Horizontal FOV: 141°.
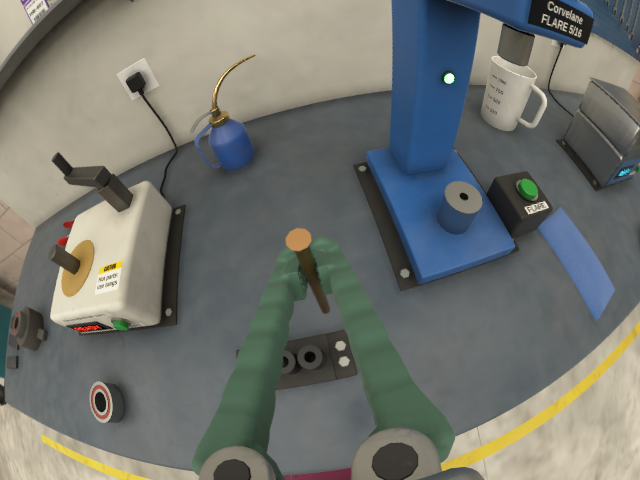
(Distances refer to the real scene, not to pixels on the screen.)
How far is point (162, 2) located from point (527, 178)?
2.355 feet

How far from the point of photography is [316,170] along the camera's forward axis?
1.499ft

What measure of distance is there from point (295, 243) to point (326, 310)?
11.4 centimetres

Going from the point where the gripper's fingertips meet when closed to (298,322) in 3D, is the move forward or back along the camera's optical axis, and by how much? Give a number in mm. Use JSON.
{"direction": "forward", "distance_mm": 153}

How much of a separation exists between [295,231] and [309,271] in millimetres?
29

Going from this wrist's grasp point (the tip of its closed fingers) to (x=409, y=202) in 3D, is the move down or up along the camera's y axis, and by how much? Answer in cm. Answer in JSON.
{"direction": "up", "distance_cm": 6.6}

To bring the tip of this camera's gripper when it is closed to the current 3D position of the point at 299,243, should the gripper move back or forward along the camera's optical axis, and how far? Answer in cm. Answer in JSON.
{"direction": "back", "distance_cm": 5.7}

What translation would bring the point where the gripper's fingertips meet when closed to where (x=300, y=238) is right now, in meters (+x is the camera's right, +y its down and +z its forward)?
(-0.003, -0.013, -0.056)

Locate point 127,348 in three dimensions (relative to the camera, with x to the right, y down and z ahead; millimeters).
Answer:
(-328, 185, 330)

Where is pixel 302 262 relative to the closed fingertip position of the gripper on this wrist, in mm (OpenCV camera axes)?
(-3, -1, -43)

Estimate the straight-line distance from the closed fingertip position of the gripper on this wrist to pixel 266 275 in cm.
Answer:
21.0

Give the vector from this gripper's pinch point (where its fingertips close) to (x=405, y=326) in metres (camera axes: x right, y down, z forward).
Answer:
(0.114, 0.097, 0.130)

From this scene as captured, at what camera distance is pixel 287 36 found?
42.0cm

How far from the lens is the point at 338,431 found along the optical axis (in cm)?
24.9

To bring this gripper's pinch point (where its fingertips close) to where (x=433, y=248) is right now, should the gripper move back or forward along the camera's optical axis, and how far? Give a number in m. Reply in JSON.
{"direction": "forward", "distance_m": 0.144}

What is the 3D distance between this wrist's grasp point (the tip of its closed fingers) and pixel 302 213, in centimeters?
24.6

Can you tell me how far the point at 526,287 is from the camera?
0.293 metres

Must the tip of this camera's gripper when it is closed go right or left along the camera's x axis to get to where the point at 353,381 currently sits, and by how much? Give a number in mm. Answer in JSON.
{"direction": "right", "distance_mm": 46}

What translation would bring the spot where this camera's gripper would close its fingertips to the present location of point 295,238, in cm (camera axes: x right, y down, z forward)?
(-0.5, -1.3, -5.6)

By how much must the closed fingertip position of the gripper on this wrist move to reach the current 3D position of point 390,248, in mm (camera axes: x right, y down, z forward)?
(105, 0, 181)
